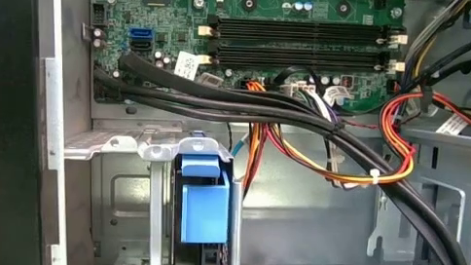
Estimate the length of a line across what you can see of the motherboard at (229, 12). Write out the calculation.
Actual size ≈ 24.2 cm
Opposite edges: (92, 12), (403, 12)
Size in pixels = 403 − 92 = 311 px
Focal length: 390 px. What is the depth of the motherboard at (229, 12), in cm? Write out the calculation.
Depth = focal length × actual size ÷ size in pixels = 390 × 24.2 ÷ 311 = 30.3 cm
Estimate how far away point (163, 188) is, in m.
0.175
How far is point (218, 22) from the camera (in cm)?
29.1
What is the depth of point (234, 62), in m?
0.297
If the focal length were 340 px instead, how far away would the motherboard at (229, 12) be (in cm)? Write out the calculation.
Depth = focal length × actual size ÷ size in pixels = 340 × 24.2 ÷ 311 = 26.5 cm
